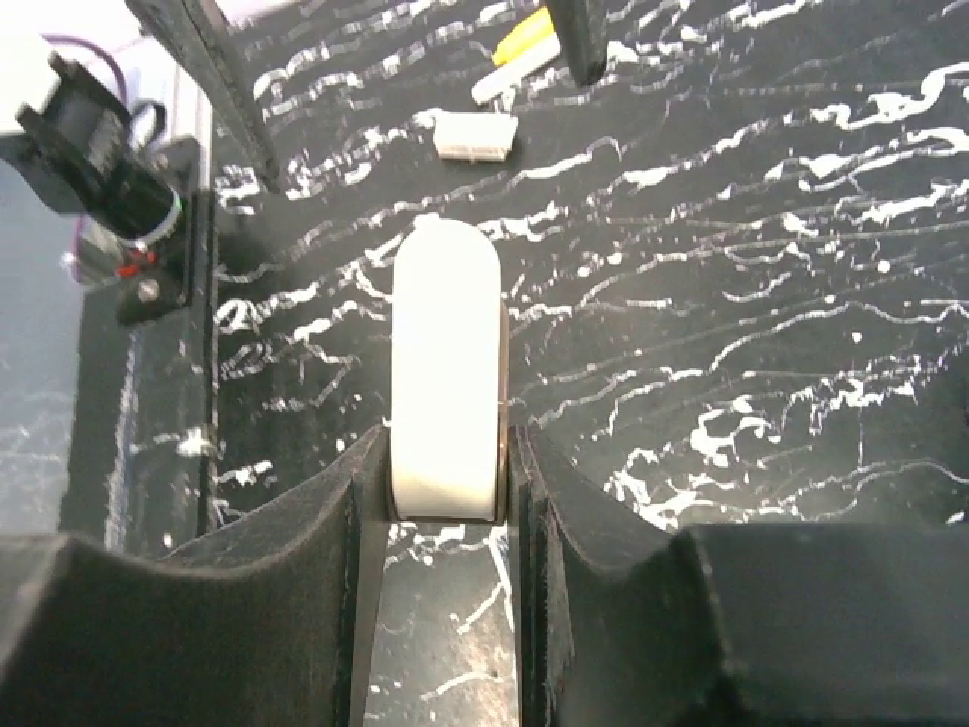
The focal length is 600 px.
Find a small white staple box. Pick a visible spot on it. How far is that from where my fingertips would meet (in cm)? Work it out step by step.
Where the fingertips would meet: at (453, 436), depth ≈ 14.9 cm
Small white staple box: at (473, 137), depth ≈ 44.6 cm
Ahead = object depth − fingertip depth = 44.6 − 14.9 = 29.7 cm
Right of the fingertips ≈ -0.1 cm
Down from the fingertips ≈ -19.1 cm
Total distance = √(ahead² + right² + down²) = √(29.7² + (-0.1)² + (-19.1)²) = 35.3 cm
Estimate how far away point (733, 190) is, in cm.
38.5
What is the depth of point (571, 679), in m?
0.07
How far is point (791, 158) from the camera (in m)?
0.38
